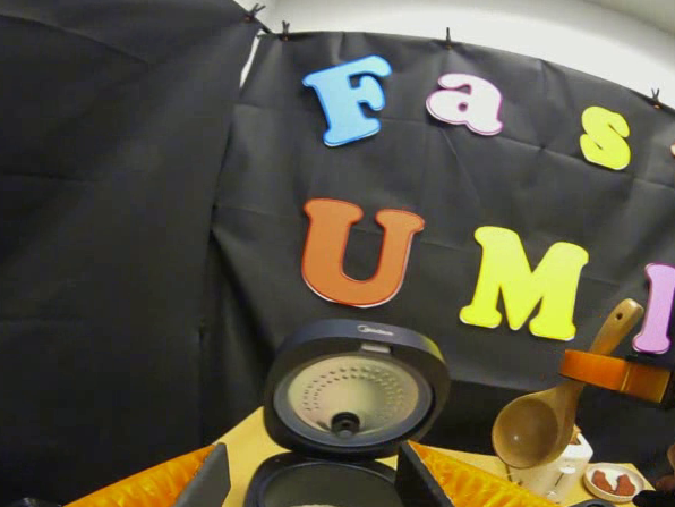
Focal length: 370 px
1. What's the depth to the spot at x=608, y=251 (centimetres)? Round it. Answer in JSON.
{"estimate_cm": 83}
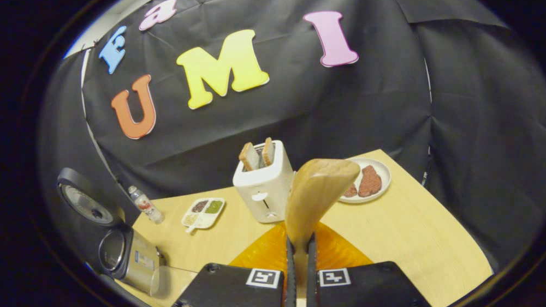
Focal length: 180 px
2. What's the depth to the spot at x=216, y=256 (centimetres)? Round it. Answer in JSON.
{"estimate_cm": 36}
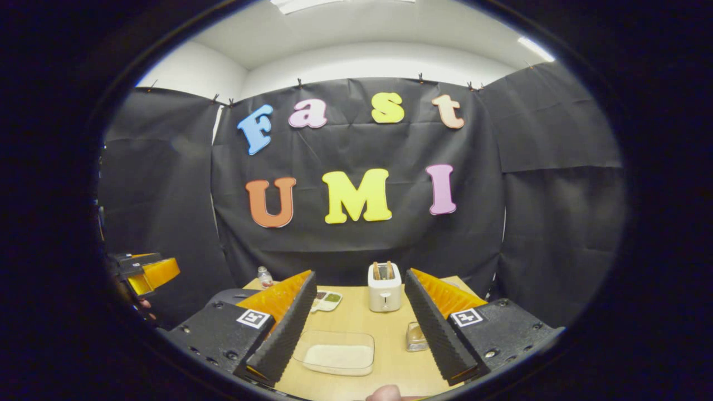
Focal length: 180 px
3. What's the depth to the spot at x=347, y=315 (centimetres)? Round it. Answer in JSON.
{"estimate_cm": 58}
